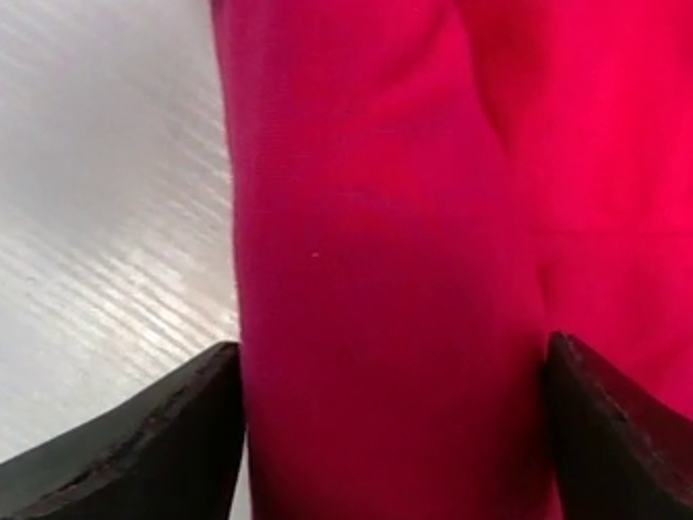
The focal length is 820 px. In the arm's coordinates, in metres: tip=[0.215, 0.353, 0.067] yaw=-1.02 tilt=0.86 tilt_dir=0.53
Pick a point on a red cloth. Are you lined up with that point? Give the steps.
Red cloth: pixel (675, 56)
Where the gripper would land, going straight down: (395, 360)
Error right in the image ≈ 0.062 m
Error up in the image ≈ 0.062 m
Image right, in the arm's axes = (cos(yaw), sin(yaw)) = (cos(-1.02), sin(-1.02)) = (0.523, -0.852)
Image up, in the arm's axes = (-sin(yaw), cos(yaw)) = (0.852, 0.523)
Move = error right * image right + error up * image up = 0.062 * (0.523, -0.852) + 0.062 * (0.852, 0.523) = (0.085, -0.020) m
Goal = tip + move = (0.215, 0.353) + (0.085, -0.020) = (0.300, 0.333) m
Length of the move = sqrt(0.085^2 + (-0.020)^2) = 0.087 m
Lined up (within 0.02 m)? 0.087 >= 0.02, so no
